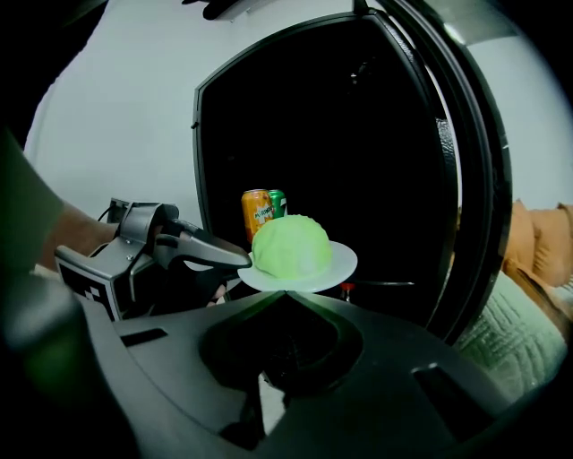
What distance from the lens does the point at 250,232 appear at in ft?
0.87

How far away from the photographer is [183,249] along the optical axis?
99 millimetres

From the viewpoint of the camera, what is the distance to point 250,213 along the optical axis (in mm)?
259

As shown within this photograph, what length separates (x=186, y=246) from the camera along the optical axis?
0.10 meters

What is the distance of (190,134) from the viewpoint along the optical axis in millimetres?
211

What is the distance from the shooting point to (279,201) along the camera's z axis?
31.0cm

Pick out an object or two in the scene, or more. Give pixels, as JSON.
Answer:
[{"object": "open fridge", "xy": [375, 180]}]

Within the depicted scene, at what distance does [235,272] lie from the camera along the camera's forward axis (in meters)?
0.13

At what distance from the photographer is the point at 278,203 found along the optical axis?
31.0 centimetres
